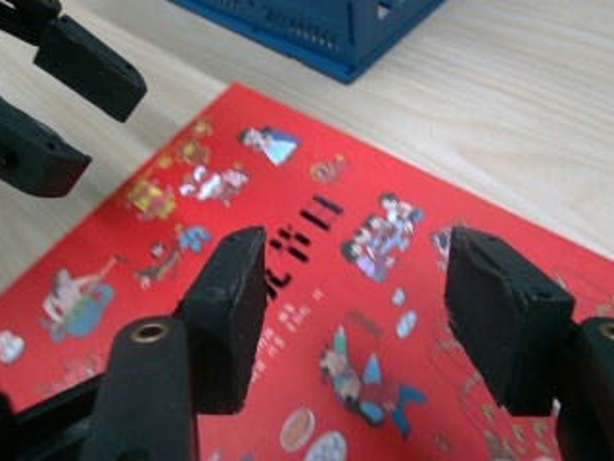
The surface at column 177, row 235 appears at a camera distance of 17.6cm.
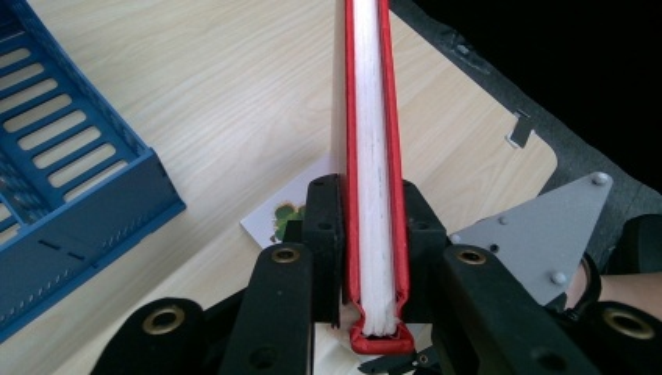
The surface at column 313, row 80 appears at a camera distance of 39.9cm.
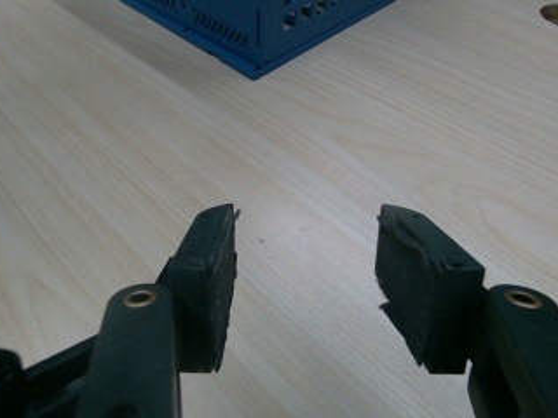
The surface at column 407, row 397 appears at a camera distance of 14.7cm.
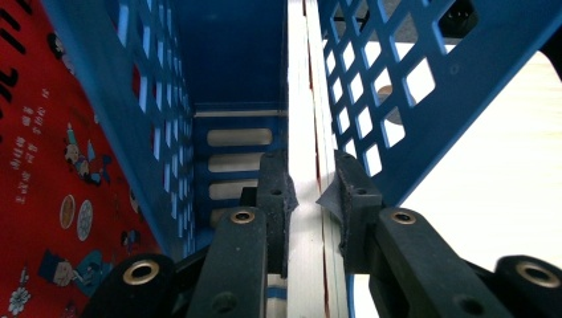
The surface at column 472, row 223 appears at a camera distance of 27.4cm.
